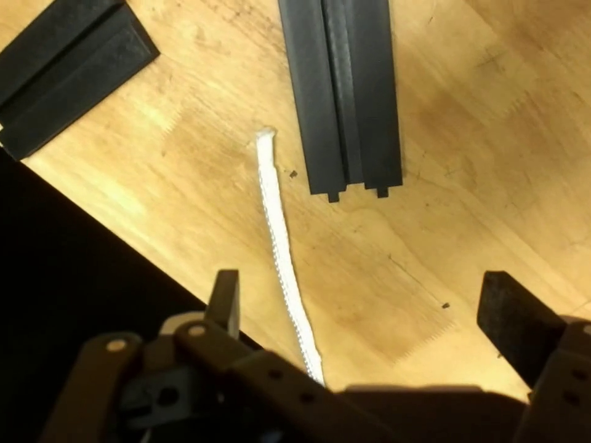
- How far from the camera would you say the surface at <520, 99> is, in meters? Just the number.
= 0.290
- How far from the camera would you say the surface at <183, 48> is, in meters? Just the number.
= 0.309
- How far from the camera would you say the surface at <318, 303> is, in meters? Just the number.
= 0.392
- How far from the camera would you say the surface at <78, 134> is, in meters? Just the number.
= 0.352
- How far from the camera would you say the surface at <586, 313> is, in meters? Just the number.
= 0.352
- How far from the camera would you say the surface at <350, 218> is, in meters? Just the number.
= 0.349
